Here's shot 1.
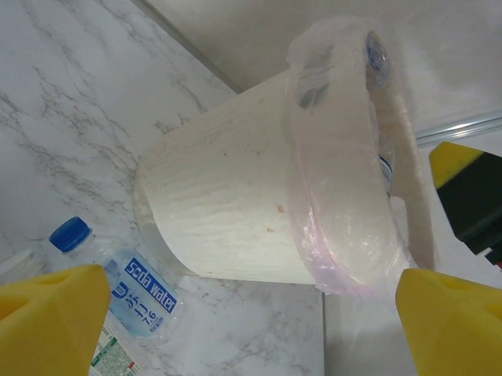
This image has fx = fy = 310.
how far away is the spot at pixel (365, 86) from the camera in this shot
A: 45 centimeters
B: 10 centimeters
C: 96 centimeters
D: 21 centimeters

D

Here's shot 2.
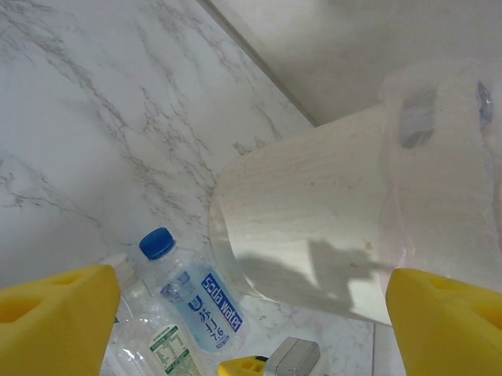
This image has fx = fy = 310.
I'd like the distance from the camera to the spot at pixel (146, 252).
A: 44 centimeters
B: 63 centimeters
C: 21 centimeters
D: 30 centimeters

D

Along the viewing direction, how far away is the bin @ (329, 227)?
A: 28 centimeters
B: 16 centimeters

A

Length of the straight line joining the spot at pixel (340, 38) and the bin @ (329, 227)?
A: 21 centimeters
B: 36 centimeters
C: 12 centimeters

B

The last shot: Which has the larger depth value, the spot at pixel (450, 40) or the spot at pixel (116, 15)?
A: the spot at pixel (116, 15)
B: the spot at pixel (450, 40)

B

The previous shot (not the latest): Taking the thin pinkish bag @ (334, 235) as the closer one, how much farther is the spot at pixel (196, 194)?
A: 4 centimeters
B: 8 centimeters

B

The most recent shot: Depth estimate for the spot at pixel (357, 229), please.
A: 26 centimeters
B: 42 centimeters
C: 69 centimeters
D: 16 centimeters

A

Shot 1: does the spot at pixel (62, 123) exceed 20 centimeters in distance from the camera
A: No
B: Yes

B

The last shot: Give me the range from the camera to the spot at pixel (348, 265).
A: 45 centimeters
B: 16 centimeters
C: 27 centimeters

C

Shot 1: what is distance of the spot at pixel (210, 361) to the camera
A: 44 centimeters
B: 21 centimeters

A

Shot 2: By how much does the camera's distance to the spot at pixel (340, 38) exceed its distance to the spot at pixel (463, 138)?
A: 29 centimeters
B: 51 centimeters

A

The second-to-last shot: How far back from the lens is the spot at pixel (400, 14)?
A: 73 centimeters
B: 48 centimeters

B

